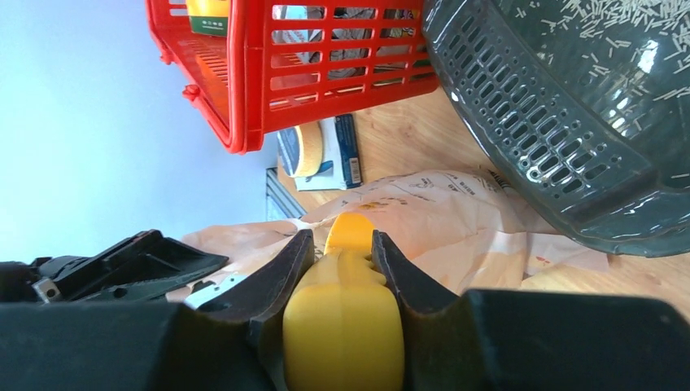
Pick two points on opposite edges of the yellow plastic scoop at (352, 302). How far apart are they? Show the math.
Real size ~ 2.2 cm
Endpoints: (289, 302), (395, 302)
Size in the image = 395 - 289 = 106 px
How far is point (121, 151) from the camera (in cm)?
71.4
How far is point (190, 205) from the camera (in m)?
0.852
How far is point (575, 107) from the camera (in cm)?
21.5
